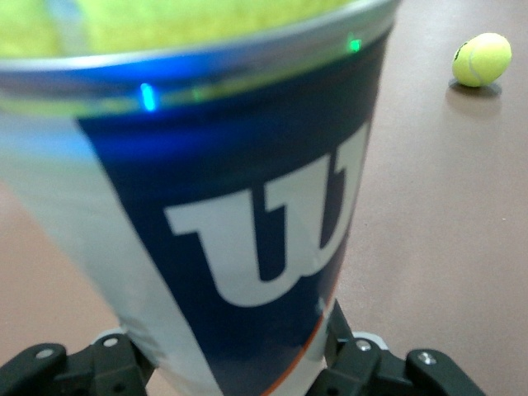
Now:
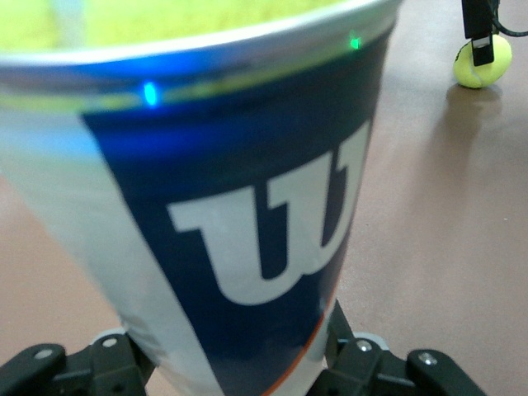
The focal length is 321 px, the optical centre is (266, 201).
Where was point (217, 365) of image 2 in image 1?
[215, 370]
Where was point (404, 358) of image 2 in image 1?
[403, 358]
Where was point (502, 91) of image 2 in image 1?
[502, 90]
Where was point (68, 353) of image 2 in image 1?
[68, 353]
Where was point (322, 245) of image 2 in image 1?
[321, 247]
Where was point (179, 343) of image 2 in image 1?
[177, 348]
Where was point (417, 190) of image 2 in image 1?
[416, 190]
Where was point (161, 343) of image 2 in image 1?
[159, 345]
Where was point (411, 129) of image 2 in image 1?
[410, 128]
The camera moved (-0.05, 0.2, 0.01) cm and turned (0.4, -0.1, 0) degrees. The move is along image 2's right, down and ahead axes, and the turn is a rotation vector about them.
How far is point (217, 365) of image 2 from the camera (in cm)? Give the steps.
Match in image 1: (215, 370)
Lens distortion: small
Corrected for the turn = (215, 370) rotated by (-0.4, 0.1, 0) degrees = (215, 373)
Shift in y = 373 - 365 = 8 px, too small to triangulate
Depth by eye ≈ 8.7 cm
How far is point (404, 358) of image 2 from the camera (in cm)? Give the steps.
Match in image 1: (403, 358)
Lens distortion: small
Corrected for the turn = (403, 358) rotated by (-0.4, 0.1, 0) degrees = (404, 361)
Shift in y = 361 - 358 = 3 px, too small to triangulate
Depth by eye ≈ 20.2 cm
